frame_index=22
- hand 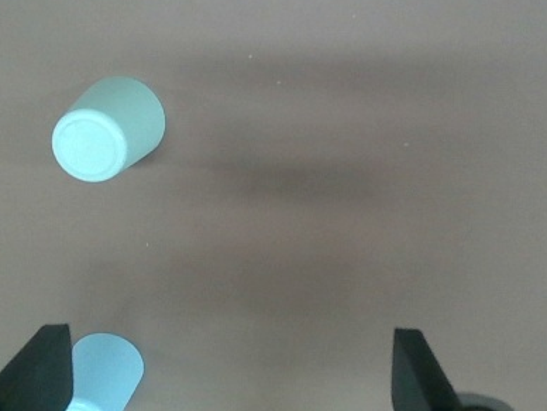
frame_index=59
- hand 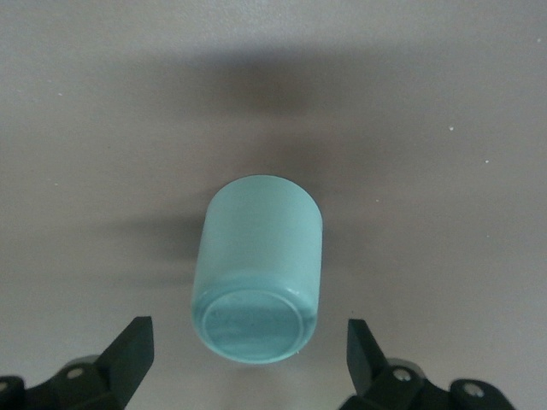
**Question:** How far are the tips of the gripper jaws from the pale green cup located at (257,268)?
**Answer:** Approximately 1.8 inches.

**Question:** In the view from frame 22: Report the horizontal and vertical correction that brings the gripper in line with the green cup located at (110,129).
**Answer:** Translate 4.1 inches left and 1.6 inches up.

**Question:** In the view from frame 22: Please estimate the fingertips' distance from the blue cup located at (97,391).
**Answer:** My estimate: 15.6 inches.

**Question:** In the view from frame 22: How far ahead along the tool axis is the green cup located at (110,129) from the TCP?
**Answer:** 9.4 inches along the approach axis.

